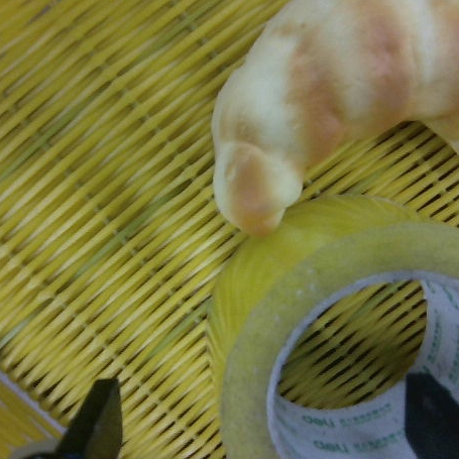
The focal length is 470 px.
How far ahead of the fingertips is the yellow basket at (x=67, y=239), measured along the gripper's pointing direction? 1.6 cm or so.
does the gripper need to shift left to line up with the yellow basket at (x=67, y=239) yes
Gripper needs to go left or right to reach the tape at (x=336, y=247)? From what I can see, right.
